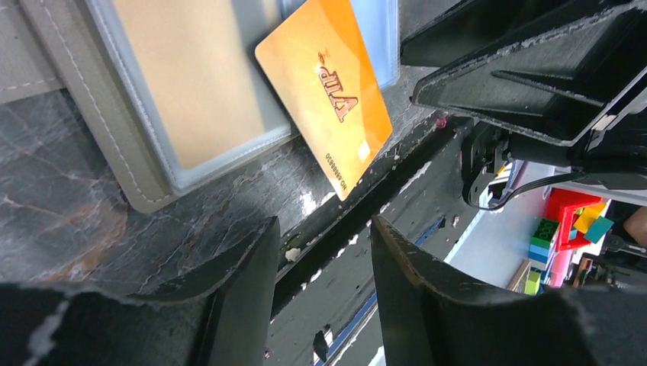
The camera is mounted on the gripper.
Which is nearer in depth, point (x=40, y=263) or point (x=614, y=33)? Answer: Going with point (x=40, y=263).
Which is nearer in depth, point (x=133, y=41) or point (x=583, y=130)? Answer: Going with point (x=133, y=41).
Which is nearer in depth, point (x=403, y=135) or point (x=568, y=106)? Answer: Going with point (x=568, y=106).
How far away does point (x=353, y=85) sit from the point where this was shot? Give it in m. Round it. Answer: Close to 0.15 meters.
Determine the distance from point (x=568, y=106) to point (x=403, y=135). Give it in m. Round it. Answer: Estimated: 0.09 meters.
